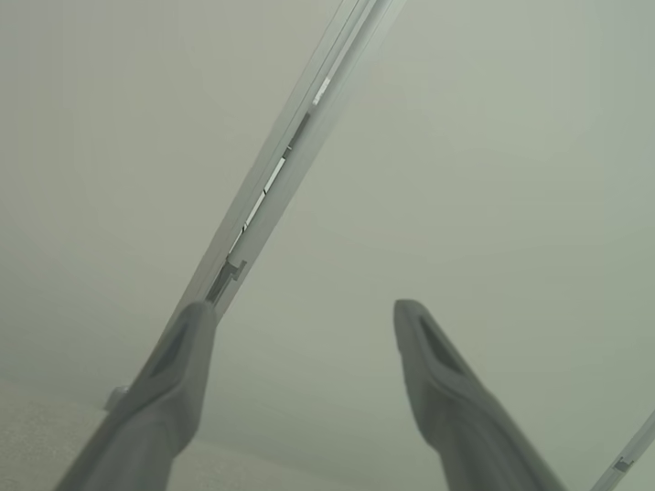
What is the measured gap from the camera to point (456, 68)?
65.1 centimetres

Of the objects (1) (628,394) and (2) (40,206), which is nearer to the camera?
(2) (40,206)

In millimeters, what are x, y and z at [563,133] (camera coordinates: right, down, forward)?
(373, -178, 722)

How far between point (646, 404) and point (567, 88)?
0.703 metres

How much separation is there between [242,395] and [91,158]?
0.430 metres

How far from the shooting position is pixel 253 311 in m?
0.693

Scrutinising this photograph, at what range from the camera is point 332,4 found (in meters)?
0.579

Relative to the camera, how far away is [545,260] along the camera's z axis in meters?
0.790

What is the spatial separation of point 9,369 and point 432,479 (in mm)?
761

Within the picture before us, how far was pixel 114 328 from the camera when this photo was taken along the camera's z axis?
63.5 centimetres

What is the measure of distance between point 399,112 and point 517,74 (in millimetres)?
189

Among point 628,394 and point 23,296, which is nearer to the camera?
point 23,296

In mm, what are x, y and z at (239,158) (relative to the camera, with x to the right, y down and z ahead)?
(-120, -117, 609)

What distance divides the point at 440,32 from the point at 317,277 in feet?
1.290

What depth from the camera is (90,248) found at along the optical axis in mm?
589

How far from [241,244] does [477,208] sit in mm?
378

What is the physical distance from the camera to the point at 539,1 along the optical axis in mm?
648

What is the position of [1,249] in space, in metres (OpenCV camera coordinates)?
(-0.421, 0.005, 0.558)

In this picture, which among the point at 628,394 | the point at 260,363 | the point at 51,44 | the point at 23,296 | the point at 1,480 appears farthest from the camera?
the point at 628,394

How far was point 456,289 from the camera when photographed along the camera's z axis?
0.767 meters

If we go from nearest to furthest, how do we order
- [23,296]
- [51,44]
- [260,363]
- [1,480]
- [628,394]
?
[1,480] < [51,44] < [23,296] < [260,363] < [628,394]

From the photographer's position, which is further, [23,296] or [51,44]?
[23,296]

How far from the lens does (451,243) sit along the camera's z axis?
0.739 meters
